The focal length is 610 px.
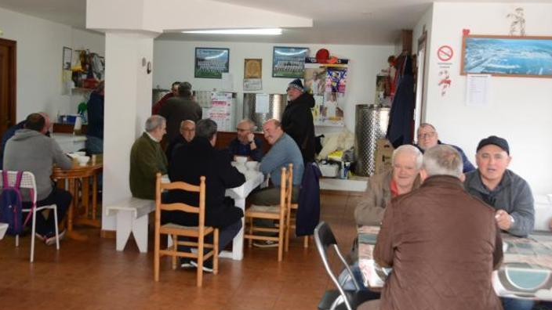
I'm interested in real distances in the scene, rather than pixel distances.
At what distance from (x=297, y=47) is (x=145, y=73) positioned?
463 cm

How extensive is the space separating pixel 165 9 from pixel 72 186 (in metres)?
2.42

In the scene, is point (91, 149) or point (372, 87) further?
point (372, 87)

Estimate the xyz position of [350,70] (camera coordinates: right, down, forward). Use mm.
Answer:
(1296, -1475, 10670)

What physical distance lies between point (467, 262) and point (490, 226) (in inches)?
7.0

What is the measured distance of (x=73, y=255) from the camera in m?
5.68

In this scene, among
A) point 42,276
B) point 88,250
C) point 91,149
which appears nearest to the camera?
point 42,276

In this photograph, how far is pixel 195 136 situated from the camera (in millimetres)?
5225

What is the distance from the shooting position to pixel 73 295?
180 inches

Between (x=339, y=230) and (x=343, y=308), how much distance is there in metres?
3.95

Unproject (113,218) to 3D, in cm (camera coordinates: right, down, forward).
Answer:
(-172, 67, 645)

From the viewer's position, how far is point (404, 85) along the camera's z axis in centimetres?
725

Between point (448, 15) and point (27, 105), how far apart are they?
5.84 m

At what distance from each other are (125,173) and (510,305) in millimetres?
4198

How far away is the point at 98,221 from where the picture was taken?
6.77 meters

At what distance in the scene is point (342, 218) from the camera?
788cm

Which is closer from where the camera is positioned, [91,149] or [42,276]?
[42,276]

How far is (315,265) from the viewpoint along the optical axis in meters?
5.68

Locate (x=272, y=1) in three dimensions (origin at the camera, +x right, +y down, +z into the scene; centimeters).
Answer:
(-4, -159, 632)

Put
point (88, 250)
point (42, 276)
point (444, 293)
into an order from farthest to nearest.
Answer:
point (88, 250), point (42, 276), point (444, 293)

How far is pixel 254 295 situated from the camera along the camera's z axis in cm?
475

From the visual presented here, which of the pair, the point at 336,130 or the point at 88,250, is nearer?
the point at 88,250

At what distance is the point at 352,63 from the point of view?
10.6 meters
